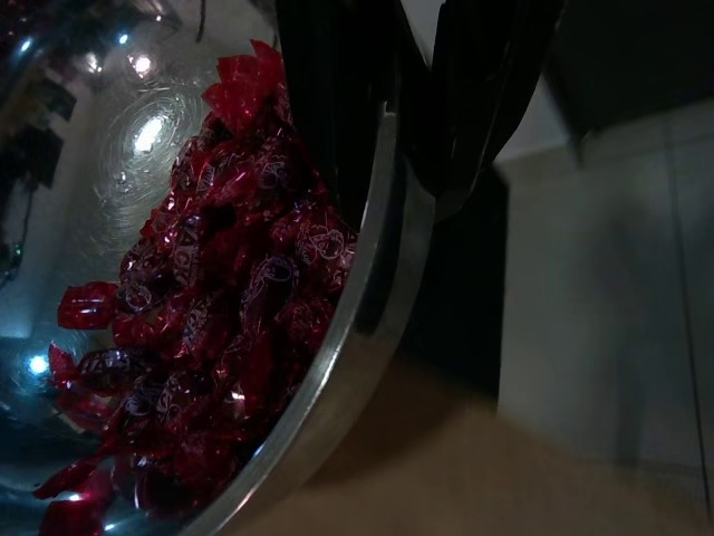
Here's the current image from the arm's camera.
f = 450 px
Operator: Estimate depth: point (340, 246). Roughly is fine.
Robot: 123 millimeters.
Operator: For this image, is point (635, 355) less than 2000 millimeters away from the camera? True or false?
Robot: True.
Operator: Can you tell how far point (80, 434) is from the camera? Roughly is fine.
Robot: 168 millimeters.
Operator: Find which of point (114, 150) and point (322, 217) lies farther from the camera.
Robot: Point (114, 150).
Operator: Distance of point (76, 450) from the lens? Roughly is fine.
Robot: 167 millimeters.
